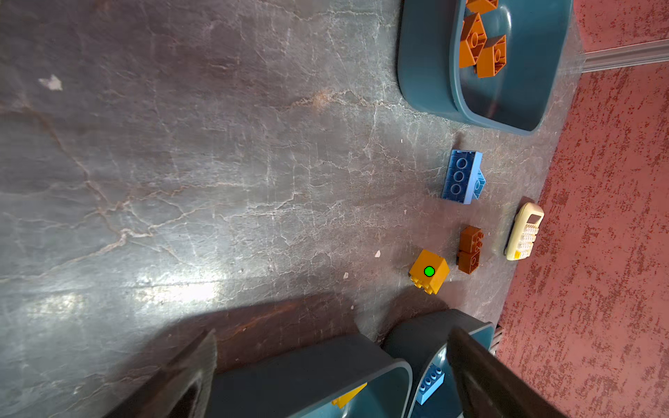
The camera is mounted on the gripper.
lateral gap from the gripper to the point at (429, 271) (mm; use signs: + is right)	130
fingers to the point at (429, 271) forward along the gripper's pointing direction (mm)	177
